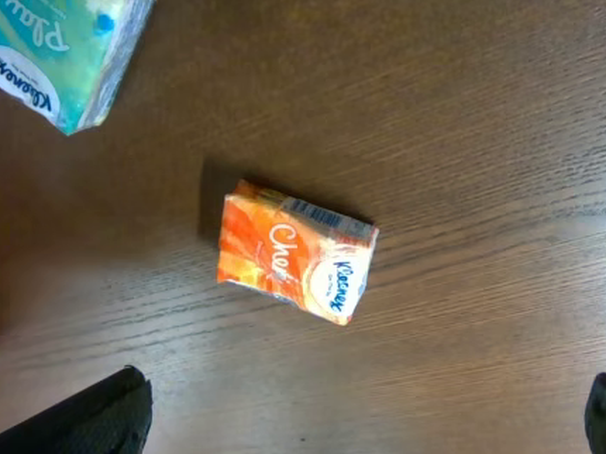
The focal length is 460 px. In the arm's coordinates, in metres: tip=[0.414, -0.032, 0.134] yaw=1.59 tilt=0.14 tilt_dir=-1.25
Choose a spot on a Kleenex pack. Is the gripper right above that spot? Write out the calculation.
Kleenex pack: at (62, 21)
Going straight down, the gripper lands at: (408, 166)
Offset right in the image ≈ -0.138 m
Offset up in the image ≈ 0.065 m
Image right, in the arm's axes = (cos(yaw), sin(yaw)) = (cos(1.59), sin(1.59)) = (-0.019, 1.000)
Image up, in the arm's axes = (-sin(yaw), cos(yaw)) = (-1.000, -0.019)
Move = offset right × image right + offset up × image up = -0.138 × (-0.019, 1.000) + 0.065 × (-1.000, -0.019) = (-0.062, -0.139) m
New position = tip + move = (0.414, -0.032) + (-0.062, -0.139) = (0.352, -0.171) m
Distance to move = √((-0.062)² + (-0.139)²) = 0.152 m
Lined up (within 0.02 m)? 0.152 ≥ 0.02, so no
